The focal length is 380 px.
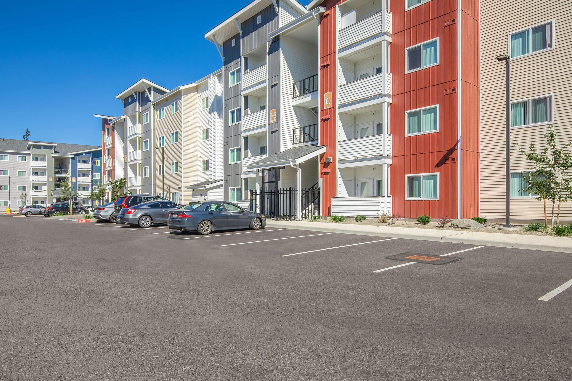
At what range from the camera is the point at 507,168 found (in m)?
15.6

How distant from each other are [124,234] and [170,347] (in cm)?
1429

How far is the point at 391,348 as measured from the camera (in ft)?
13.3

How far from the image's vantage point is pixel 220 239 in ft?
46.9

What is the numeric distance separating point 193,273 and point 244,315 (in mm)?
3158

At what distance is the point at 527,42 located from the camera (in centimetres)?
1764

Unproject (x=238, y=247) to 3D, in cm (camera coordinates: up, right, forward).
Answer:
(-180, -150, 1212)

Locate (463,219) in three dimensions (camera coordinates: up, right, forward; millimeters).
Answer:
(-1257, 7565, 16281)

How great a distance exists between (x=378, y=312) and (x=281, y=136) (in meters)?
21.7

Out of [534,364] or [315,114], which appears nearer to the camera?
[534,364]

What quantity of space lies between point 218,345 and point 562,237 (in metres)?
12.5

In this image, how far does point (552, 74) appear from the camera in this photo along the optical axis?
1672 centimetres

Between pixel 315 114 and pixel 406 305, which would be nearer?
pixel 406 305

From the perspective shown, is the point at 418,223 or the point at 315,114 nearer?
the point at 418,223

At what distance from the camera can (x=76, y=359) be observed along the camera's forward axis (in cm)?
381

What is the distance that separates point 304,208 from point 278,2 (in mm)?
14927

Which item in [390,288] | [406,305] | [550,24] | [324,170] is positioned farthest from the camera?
[324,170]

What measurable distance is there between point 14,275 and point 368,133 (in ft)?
61.6

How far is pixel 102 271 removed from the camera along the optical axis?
8.27 m

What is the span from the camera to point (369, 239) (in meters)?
13.3

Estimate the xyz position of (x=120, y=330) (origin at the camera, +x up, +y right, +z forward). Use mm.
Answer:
(-1702, -2011, 4621)

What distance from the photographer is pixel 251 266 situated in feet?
28.6

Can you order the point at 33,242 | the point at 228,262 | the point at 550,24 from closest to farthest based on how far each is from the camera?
the point at 228,262 → the point at 33,242 → the point at 550,24
